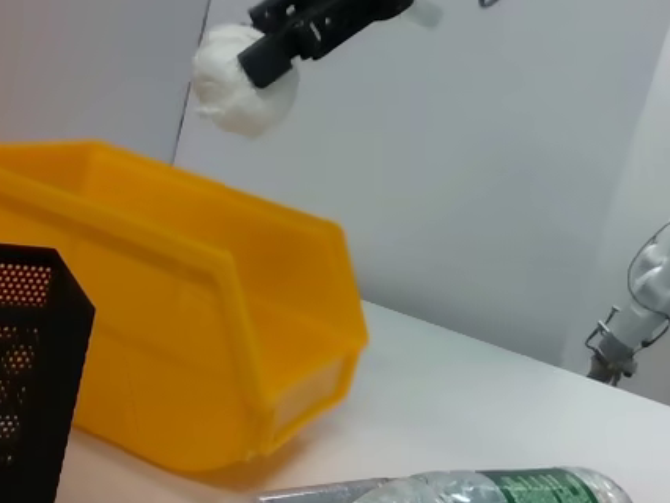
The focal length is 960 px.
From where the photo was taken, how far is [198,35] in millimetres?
885

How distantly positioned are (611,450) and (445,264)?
0.865 feet

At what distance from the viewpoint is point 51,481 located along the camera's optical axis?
375 millimetres

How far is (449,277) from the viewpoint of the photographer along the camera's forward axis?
2.926 ft

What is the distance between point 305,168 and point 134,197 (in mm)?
318

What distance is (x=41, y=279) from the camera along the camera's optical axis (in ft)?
1.372

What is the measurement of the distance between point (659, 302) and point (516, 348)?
3.863ft

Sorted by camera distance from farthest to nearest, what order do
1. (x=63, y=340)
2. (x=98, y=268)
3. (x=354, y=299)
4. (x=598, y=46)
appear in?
(x=598, y=46) > (x=354, y=299) > (x=98, y=268) > (x=63, y=340)

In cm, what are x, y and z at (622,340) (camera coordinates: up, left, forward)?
(-18.7, -60.5, 205.6)

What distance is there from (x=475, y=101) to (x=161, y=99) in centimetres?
28.3

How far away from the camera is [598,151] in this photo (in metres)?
0.845

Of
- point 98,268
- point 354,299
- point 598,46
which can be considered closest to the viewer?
point 98,268

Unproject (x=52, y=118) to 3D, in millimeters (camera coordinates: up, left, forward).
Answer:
(97, 206, 693)

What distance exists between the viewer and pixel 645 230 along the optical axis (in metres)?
2.549

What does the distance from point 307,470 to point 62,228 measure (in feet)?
0.605

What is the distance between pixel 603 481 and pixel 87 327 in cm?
25.9

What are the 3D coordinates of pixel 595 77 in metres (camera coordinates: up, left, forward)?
(0.151, -0.225, 0.833)

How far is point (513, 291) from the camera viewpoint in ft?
2.897

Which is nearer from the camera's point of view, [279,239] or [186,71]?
[279,239]

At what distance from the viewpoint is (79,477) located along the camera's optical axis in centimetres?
45.7

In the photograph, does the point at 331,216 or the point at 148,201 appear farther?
the point at 331,216

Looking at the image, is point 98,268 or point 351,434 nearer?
point 98,268

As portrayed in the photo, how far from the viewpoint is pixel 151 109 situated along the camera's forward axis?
0.843 m
